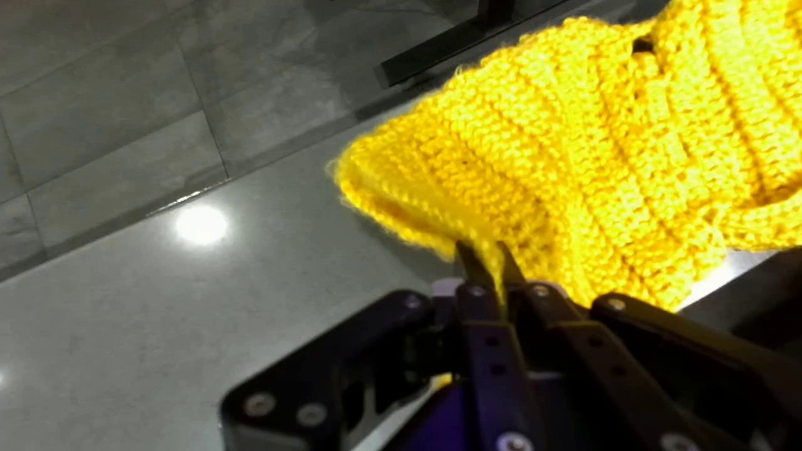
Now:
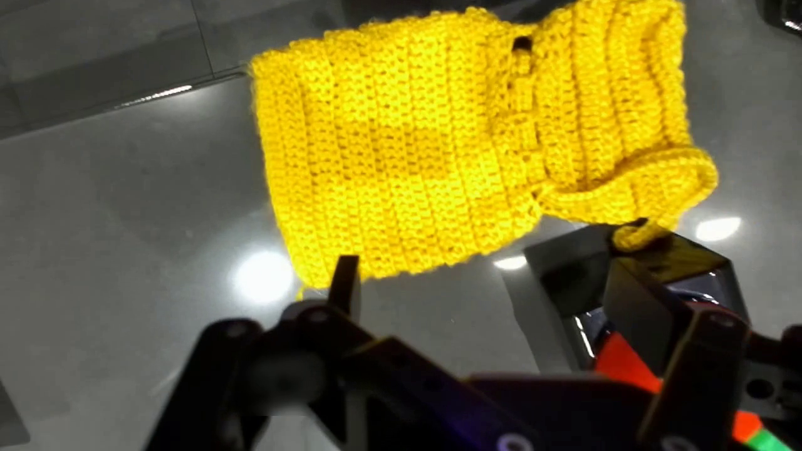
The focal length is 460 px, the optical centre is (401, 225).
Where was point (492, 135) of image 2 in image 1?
[628, 159]
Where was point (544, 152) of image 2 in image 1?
[700, 166]
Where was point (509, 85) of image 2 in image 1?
[636, 94]
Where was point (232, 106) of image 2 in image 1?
[295, 190]
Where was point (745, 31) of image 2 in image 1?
out of view
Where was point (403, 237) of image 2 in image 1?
hidden
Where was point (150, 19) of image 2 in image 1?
[177, 167]
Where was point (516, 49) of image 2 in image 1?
[635, 52]
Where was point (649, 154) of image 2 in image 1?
out of view
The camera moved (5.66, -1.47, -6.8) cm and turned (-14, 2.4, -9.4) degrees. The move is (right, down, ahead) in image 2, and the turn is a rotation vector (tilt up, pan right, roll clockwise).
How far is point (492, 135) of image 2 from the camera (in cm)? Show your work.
Same point in image 1: (628, 159)
Lens distortion: small
Corrected for the turn = (628, 159) rotated by (14, -2.4, 9.4) degrees = (634, 80)
Parallax in x = 634 − 492 = 142 px
Pixels from centre = 634 − 401 = 233 px
Depth = (focal length × move right − pixels from centre × move ahead) ÷ parallax = (460 × 5.66 − 233 × (-6.8)) ÷ 142 = (2603.6 − (-1584.4)) ÷ 142 = 4188 ÷ 142 = 29.5 cm
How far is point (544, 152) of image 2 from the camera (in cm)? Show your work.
Same point in image 1: (700, 166)
Lens distortion: small
Corrected for the turn = (700, 166) rotated by (14, -2.4, 9.4) degrees = (702, 100)
Parallax in x = 702 − 544 = 158 px
Pixels from centre = 702 − 401 = 301 px
Depth = (focal length × move right − pixels from centre × move ahead) ÷ parallax = (460 × 5.66 − 301 × (-6.8)) ÷ 158 = (2603.6 − (-2046.8)) ÷ 158 = 4650.4 ÷ 158 = 29.4 cm
